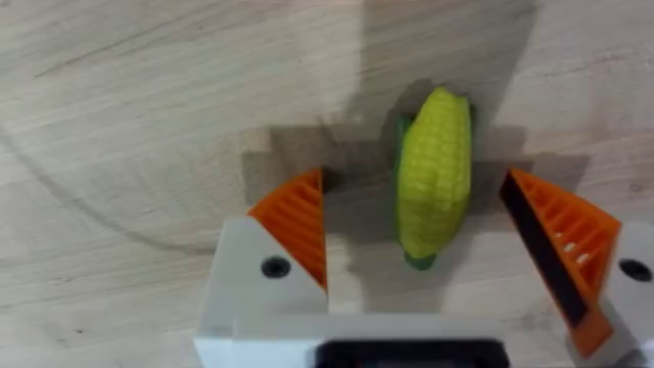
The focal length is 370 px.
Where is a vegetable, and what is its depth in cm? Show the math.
Location: (434, 174)
Endpoints: (395, 178), (471, 178)
Size in pixels = 471 − 395 = 76 px
Physical size ≈ 3.4 cm
Depth = focal length × physical size ÷ size in pixels = 370 × 3.4 ÷ 76 = 16.6 cm
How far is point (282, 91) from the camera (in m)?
0.176
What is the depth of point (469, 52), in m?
0.169
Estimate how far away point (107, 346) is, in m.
0.251
